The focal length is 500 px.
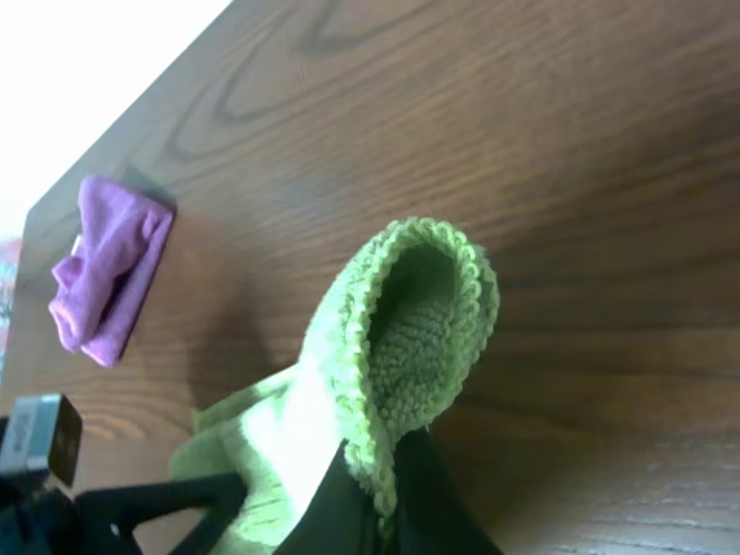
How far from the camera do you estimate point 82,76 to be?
53.1 cm

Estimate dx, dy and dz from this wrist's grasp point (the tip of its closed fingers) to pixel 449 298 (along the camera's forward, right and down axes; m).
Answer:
(0.005, 0.014, -0.030)

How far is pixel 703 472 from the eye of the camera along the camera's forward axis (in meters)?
0.144

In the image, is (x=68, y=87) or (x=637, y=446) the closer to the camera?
(x=637, y=446)

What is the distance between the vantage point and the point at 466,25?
23.4 centimetres

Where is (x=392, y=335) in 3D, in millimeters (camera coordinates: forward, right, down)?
(102, 5, 12)

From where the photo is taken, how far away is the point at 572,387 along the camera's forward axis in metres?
0.174

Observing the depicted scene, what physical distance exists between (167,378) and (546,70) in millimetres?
332

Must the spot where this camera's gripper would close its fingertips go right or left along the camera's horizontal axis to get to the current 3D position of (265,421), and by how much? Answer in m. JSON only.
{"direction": "left", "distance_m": 0.059}

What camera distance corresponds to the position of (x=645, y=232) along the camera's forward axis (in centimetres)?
16.5

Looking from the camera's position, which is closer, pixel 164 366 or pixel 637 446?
pixel 637 446

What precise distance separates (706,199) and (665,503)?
9.5cm

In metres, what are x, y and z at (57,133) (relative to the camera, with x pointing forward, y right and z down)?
(0.621, -0.387, -0.179)

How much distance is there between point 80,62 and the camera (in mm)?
513

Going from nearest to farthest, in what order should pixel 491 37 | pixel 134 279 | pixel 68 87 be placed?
1. pixel 491 37
2. pixel 134 279
3. pixel 68 87

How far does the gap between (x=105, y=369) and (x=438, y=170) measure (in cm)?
39.2

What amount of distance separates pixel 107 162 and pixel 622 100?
552 millimetres

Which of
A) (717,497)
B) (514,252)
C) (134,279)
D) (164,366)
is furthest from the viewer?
(134,279)

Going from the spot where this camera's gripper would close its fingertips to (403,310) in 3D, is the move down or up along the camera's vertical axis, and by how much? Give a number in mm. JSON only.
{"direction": "up", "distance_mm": 28}

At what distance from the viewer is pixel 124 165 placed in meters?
0.527

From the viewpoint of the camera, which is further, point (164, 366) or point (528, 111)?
point (164, 366)

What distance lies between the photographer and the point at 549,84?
19.8 cm

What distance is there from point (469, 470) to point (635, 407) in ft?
0.226

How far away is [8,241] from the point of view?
928 mm

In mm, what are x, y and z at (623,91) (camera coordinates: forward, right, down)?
(177, 92, -67)

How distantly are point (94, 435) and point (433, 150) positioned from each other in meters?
0.420

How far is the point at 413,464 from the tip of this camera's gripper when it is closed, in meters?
0.023
